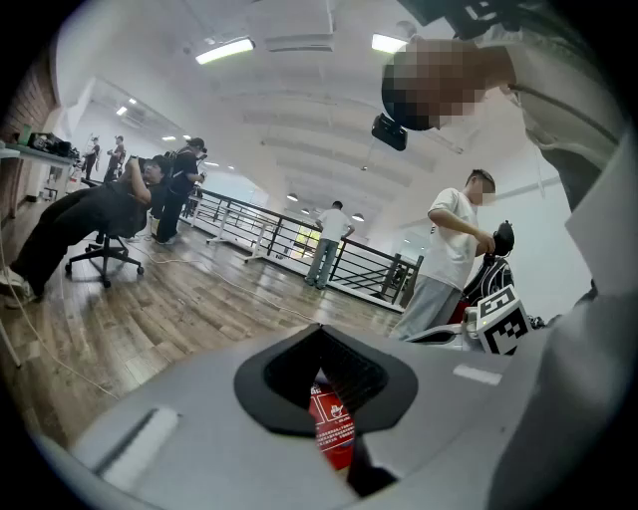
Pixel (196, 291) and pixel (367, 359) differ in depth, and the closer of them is pixel (367, 359).
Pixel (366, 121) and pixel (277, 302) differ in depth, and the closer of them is pixel (277, 302).
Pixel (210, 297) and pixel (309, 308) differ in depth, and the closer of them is pixel (210, 297).
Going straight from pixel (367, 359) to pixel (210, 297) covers 1.47 metres.
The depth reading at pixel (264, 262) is 2.85 metres.
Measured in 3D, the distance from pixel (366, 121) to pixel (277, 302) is 3.92 metres.
